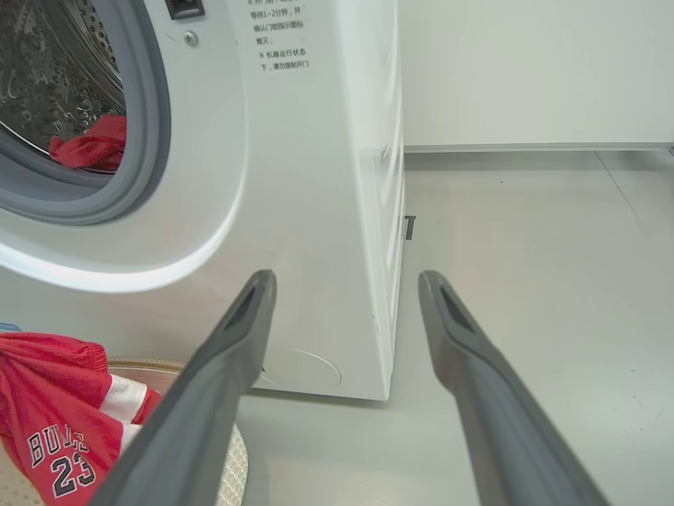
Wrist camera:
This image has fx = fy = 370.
depth offset the point at (290, 210) relative to the point at (358, 36) - 47 millimeters
depth offset the point at (23, 138) relative to the washing machine at (303, 203) - 128 millimeters
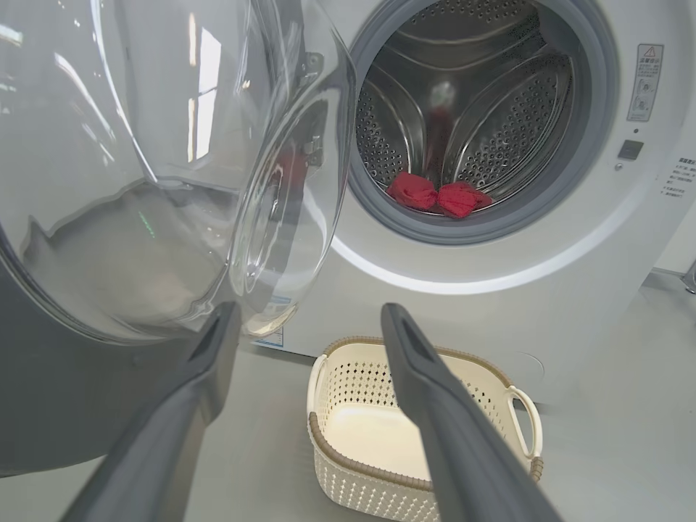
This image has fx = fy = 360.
depth offset the point at (639, 341) relative to the point at (658, 162) - 452 millimeters
depth offset the perforated drum at (475, 122) relative to the point at (368, 54) - 317 millimeters
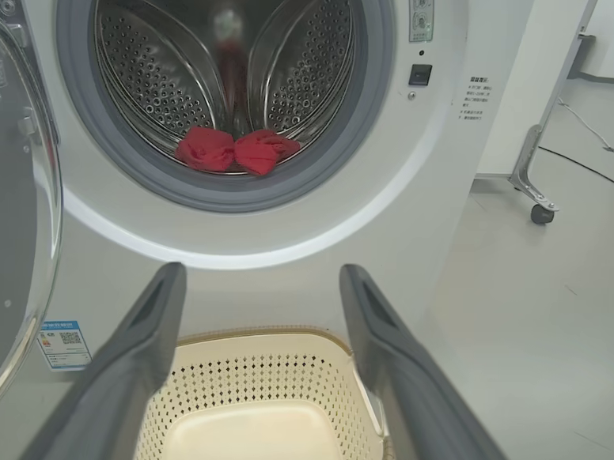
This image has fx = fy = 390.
depth offset the cream basket at (270, 364) relative to the washing machine at (428, 166) - 76 millimeters
